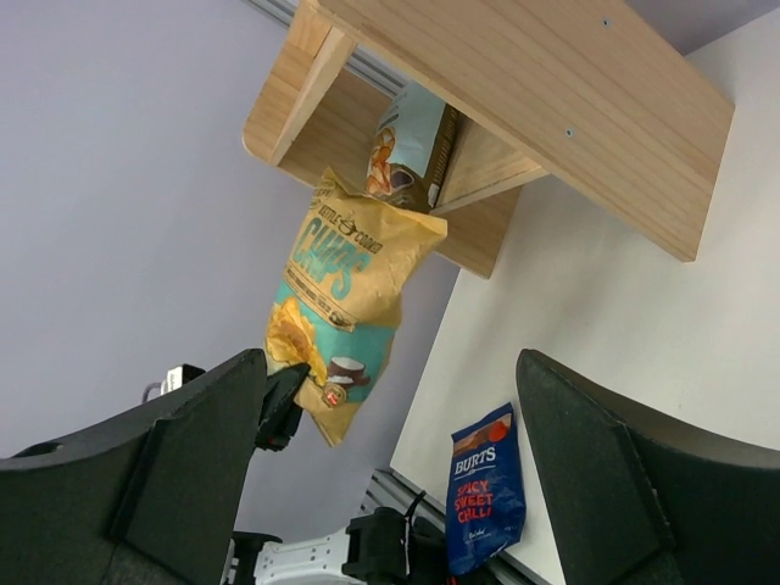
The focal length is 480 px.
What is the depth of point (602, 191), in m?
0.460
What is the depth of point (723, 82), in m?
0.577
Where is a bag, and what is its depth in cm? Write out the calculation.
Position in the image: (485, 499)
Endpoints: (485, 417), (485, 561)
Apparent span = 561 − 417 = 144 px
Real span ≈ 18.8 cm
Depth = focal length × real span ÷ apparent span = 480 × 18.8 ÷ 144 = 62.7 cm
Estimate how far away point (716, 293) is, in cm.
47.7
